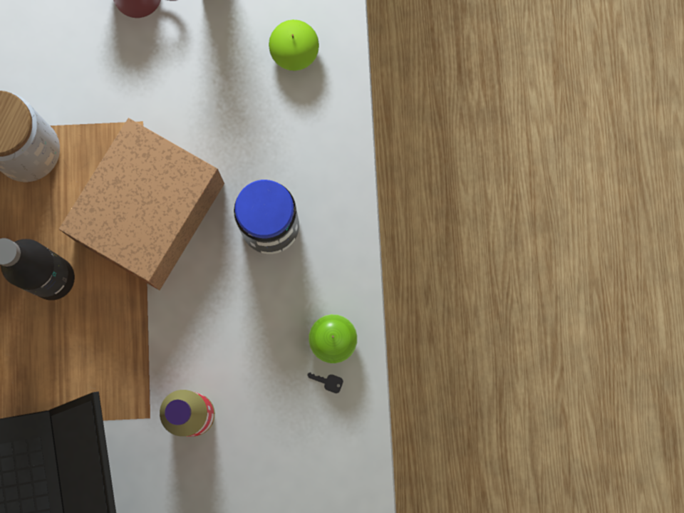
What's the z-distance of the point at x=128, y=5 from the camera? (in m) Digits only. 1.59
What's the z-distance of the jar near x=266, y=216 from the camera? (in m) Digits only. 1.47
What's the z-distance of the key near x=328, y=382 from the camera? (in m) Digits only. 1.56
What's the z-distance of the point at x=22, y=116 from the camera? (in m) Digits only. 1.46
